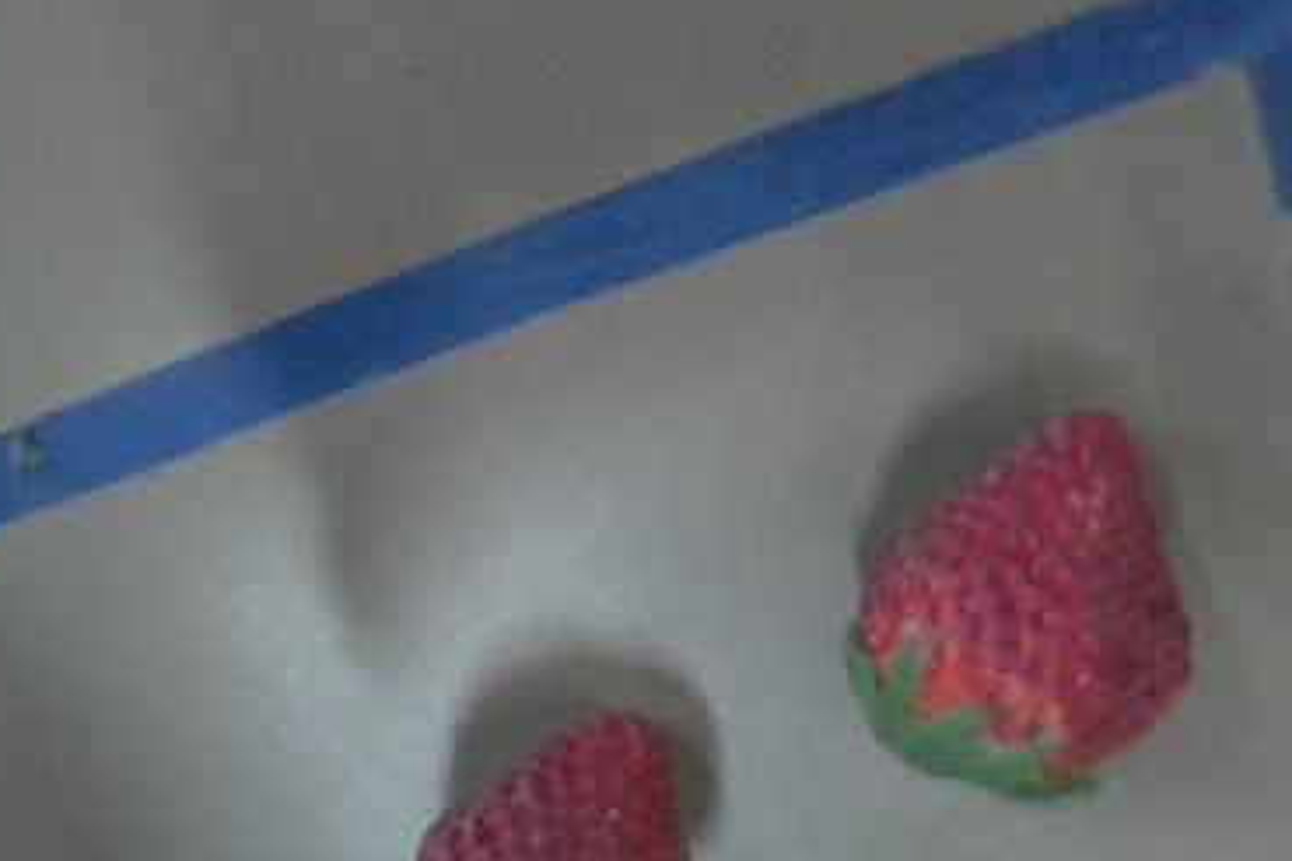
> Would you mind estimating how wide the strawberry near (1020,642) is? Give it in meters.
approx. 0.032 meters
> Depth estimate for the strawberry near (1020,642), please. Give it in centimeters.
approx. 15.1 centimeters
